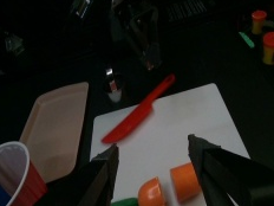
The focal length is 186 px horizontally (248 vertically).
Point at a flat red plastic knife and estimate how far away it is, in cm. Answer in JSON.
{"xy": [138, 110], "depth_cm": 38.5}
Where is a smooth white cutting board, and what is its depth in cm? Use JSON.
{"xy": [223, 120], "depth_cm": 34.0}
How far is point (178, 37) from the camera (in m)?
0.53
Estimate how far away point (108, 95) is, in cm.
40.9
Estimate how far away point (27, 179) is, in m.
0.22
